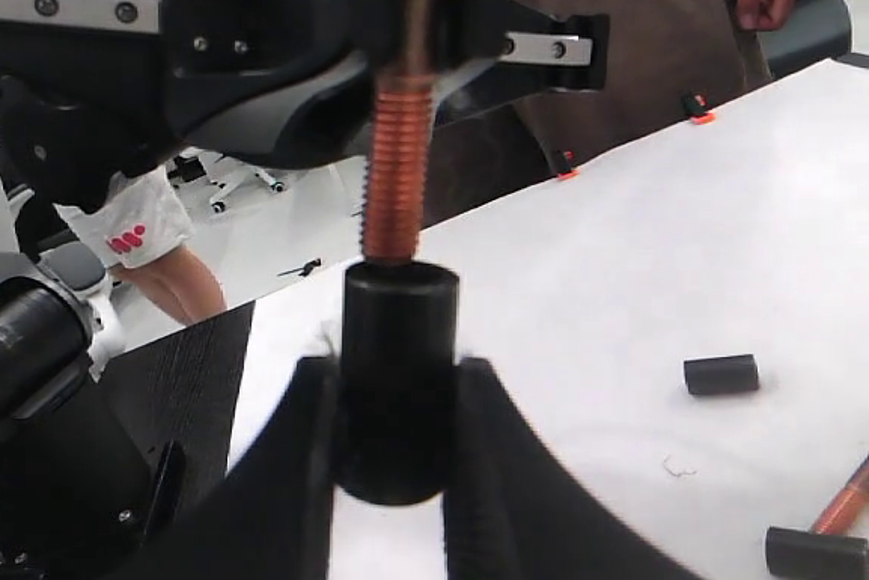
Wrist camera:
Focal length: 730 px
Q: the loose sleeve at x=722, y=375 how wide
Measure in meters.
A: It measures about 0.018 meters.
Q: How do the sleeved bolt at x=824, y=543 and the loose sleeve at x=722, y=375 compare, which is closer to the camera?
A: That's the sleeved bolt.
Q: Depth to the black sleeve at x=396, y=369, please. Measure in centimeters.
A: It's about 10.3 centimeters away.
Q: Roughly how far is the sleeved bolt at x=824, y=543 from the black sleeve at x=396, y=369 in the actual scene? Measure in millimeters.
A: ~249 millimeters
